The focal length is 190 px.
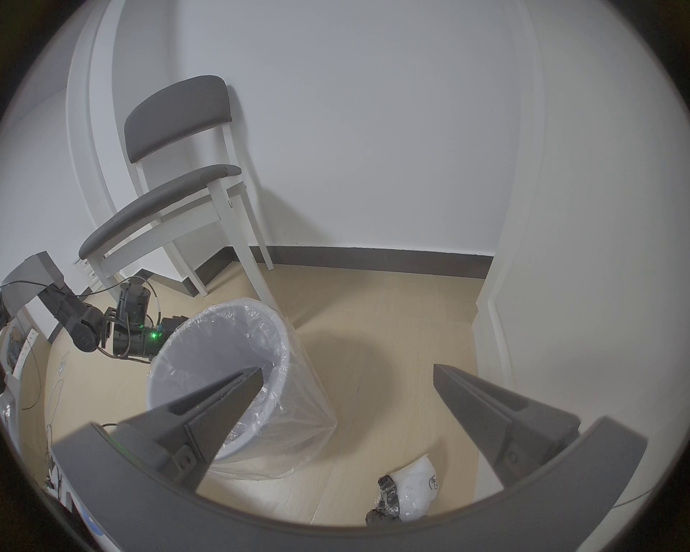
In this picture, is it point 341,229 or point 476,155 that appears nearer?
point 476,155

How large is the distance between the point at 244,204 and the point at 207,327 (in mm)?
522

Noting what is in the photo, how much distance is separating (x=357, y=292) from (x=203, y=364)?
470 millimetres

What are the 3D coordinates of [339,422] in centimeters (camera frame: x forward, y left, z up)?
(31.5, 1.1, -29.3)

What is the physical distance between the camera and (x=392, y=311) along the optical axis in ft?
1.725

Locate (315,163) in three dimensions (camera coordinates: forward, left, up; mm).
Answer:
(501, 88, 336)

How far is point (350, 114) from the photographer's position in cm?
38.6

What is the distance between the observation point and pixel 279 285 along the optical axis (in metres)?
0.692

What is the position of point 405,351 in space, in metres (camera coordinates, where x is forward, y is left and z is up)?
(0.420, -0.147, -0.182)

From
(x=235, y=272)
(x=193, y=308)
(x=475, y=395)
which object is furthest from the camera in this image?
(x=235, y=272)

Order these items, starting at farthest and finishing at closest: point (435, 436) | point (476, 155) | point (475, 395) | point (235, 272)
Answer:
1. point (235, 272)
2. point (476, 155)
3. point (435, 436)
4. point (475, 395)

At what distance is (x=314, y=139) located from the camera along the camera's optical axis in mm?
453

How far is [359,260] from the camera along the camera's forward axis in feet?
2.208

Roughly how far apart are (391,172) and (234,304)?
482mm

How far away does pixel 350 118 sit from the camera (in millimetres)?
394

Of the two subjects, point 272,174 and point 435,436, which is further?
point 272,174

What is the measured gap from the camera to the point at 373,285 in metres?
0.622

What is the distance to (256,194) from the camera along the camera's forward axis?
0.628 metres

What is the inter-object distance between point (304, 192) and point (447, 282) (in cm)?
56.1

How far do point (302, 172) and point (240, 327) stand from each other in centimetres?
48.6

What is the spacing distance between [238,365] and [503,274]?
1.583ft

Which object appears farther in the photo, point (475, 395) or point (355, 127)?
point (355, 127)

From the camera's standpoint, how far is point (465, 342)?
0.403 m
